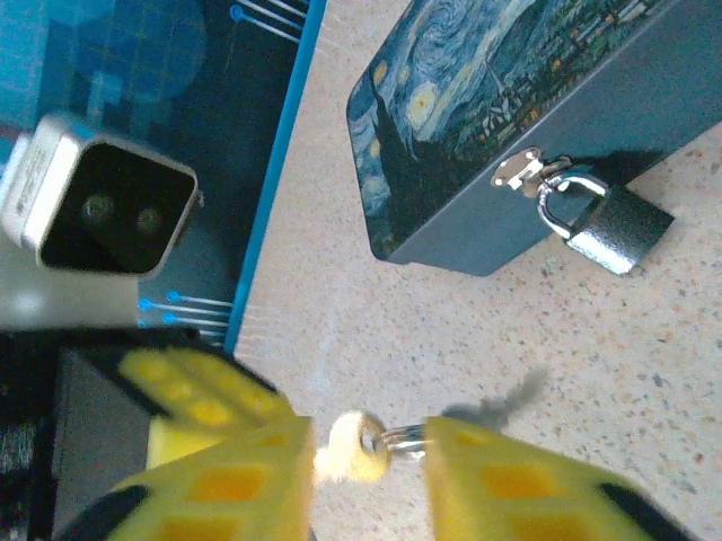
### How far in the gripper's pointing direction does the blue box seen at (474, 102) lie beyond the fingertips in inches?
about 5.0 in

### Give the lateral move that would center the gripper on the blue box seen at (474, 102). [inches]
1.8 in to the right

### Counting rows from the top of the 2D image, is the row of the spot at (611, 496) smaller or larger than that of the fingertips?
larger

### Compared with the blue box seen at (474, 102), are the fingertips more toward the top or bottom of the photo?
bottom

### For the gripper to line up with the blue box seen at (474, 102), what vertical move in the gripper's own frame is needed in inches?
2.2 in up

